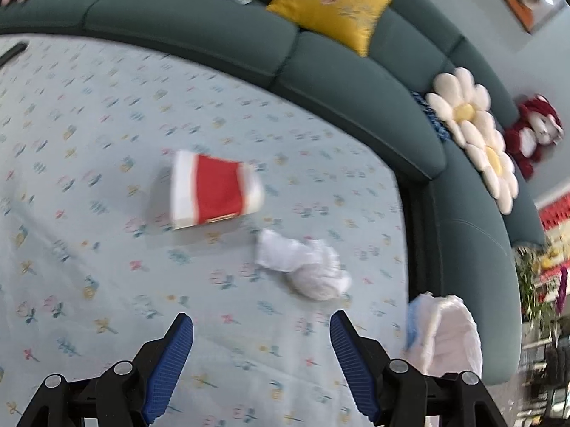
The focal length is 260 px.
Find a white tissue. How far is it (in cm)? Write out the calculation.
Position in the image: (312, 266)
Edges: (260, 232), (346, 289)
Apparent size = sqrt((346 - 260)^2 + (289 - 232)^2) = 103 px
True size: about 10.9 cm
Distance = focal length * true size / apparent size = 260 * 10.9 / 103 = 27.5 cm
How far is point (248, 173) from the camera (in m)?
0.25
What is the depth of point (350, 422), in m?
0.24
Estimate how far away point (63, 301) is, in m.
0.17
